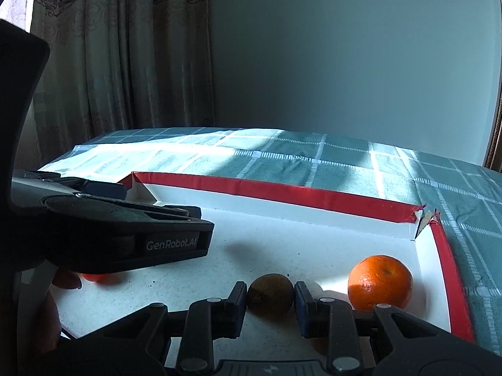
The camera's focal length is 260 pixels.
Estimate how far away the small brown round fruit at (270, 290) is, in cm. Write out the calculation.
True size ≈ 2.3 cm
Opposite edges: (270, 273), (270, 316)
Size in the image = 316 − 273 = 43 px
Distance = focal length × true size ÷ size in the image = 260 × 2.3 ÷ 43 = 13.9 cm
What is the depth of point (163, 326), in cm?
7.7
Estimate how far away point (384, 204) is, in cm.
21.6
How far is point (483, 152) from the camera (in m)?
0.633
